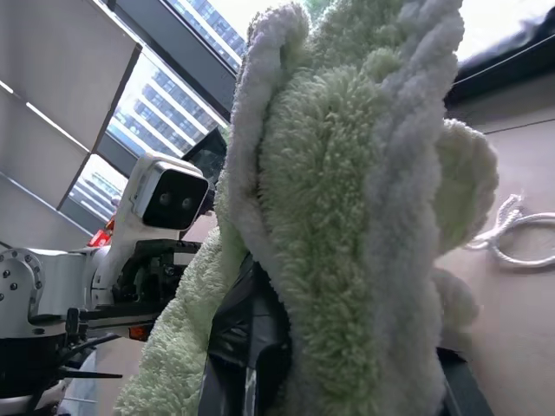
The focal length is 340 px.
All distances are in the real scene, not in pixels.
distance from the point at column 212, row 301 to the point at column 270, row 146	0.059 meters
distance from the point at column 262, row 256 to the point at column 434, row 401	0.037 meters
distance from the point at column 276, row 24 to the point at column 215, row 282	0.074 meters
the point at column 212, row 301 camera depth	0.105 meters
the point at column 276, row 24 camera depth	0.069 meters
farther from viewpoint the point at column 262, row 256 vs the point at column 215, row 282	the point at column 215, row 282
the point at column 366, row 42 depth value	0.067 meters
